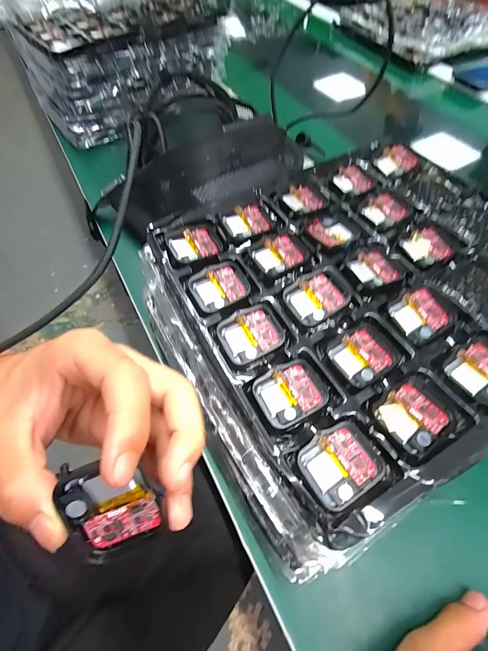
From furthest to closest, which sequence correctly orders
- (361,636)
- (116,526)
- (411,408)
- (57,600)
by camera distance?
1. (57,600)
2. (361,636)
3. (411,408)
4. (116,526)

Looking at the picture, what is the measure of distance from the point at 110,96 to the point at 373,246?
1.602 feet

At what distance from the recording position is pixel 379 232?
27.0 centimetres

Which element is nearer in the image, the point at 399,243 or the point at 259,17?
the point at 399,243

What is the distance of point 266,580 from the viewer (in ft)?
0.759

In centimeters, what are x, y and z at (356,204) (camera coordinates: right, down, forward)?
(10.5, -11.1, 28.8)

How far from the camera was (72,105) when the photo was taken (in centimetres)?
48.8

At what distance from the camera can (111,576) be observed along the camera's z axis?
342mm

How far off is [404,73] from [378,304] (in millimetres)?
743

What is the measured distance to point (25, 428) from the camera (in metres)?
0.142

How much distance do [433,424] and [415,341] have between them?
0.202ft

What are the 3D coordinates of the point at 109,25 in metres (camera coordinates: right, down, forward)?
(-0.194, -0.435, 0.472)

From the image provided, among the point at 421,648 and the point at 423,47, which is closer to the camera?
the point at 421,648

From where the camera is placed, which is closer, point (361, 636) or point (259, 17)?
point (361, 636)

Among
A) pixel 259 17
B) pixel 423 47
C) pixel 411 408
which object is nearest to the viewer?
pixel 411 408

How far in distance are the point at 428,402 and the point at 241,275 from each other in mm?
157

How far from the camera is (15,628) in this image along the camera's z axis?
0.292m

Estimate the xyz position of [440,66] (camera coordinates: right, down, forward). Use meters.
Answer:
(0.407, -0.533, 0.650)

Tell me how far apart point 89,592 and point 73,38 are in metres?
0.715

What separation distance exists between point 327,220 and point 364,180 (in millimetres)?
73

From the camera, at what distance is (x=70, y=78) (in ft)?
1.527

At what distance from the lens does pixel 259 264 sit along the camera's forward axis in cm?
25.1

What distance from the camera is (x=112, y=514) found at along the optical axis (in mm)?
131
